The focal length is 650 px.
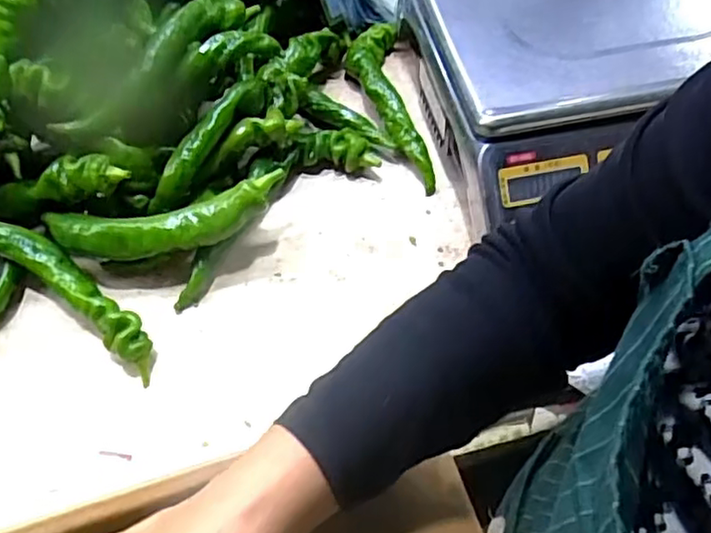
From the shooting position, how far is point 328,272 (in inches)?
22.51

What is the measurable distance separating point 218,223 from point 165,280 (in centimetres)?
8.1

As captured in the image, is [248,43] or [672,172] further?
[248,43]

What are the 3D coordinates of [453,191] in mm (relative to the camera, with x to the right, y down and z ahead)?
(93, -72, 613)

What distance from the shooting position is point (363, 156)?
61.2 centimetres

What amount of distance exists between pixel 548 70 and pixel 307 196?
0.242m

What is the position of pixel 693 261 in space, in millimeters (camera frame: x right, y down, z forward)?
(116, -2, 225)

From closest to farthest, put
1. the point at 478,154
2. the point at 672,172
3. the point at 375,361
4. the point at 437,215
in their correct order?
the point at 672,172, the point at 375,361, the point at 478,154, the point at 437,215

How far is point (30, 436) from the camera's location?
49.5 cm

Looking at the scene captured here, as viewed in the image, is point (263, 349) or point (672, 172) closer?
point (672, 172)

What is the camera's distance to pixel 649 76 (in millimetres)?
523

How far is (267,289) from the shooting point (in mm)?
568

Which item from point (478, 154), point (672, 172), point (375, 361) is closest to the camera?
point (672, 172)

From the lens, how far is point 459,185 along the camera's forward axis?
23.93 inches

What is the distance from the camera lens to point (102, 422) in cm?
50.5

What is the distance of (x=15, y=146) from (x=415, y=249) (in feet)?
1.169

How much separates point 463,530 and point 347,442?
153mm

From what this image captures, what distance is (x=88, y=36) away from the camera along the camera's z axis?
0.538 meters

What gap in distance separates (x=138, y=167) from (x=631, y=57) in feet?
1.401

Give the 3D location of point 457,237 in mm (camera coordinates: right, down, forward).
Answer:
(92, -27, 589)

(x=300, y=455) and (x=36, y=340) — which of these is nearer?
(x=300, y=455)

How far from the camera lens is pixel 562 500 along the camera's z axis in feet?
1.068

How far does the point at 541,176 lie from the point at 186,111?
13.66 inches
